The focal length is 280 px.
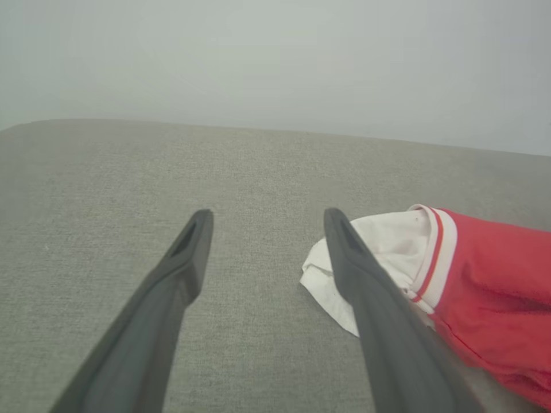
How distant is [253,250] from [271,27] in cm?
42.5

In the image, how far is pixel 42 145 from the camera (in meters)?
0.344

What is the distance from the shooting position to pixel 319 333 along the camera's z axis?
20.4cm

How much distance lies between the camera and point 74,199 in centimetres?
27.3

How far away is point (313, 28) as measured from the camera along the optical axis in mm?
486

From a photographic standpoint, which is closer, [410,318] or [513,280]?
[410,318]

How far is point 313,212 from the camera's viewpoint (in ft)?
0.959

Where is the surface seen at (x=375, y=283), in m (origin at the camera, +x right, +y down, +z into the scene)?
(0.025, 0.020, 0.071)

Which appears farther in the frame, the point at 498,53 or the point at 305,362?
the point at 498,53

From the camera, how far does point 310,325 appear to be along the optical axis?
0.208m

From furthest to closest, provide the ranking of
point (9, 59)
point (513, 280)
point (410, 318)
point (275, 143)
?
point (9, 59) → point (275, 143) → point (513, 280) → point (410, 318)

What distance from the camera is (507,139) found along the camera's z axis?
665 mm

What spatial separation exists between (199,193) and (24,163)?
212 mm

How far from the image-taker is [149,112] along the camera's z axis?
22.36 inches

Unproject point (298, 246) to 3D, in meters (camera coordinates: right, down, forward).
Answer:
(0.021, 0.036, 0.257)

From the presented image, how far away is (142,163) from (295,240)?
20.3 cm

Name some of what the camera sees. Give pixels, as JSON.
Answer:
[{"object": "white sleeve", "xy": [389, 247]}]

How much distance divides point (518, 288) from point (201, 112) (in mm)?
563
